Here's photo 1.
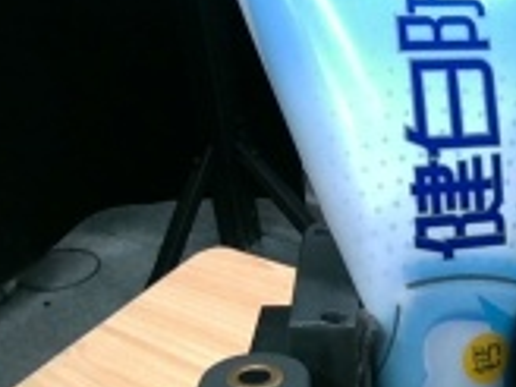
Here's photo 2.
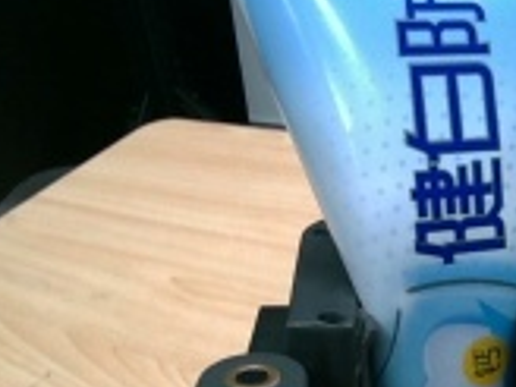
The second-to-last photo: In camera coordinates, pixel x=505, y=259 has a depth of 0.08 m.
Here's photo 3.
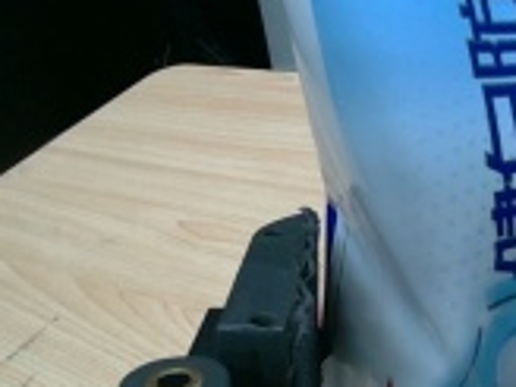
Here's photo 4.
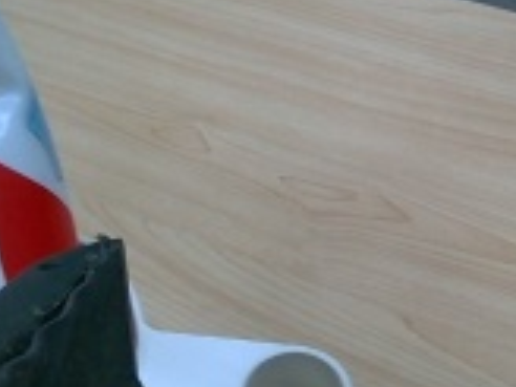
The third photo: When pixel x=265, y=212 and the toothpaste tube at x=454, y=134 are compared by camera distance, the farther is pixel x=265, y=212.
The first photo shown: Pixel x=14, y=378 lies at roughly 1.47 m from the camera.
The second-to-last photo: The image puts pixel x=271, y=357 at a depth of 0.07 m.
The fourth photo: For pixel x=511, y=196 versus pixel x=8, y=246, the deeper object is pixel x=511, y=196.
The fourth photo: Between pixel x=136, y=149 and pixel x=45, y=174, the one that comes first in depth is pixel x=45, y=174.
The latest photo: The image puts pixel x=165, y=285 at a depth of 0.28 m.
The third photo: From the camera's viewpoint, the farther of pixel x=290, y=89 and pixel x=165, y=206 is pixel x=290, y=89.
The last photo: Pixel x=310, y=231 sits 0.29 m from the camera.
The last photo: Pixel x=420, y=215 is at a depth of 0.29 m.
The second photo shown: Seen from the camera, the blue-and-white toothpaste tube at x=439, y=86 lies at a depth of 0.07 m.
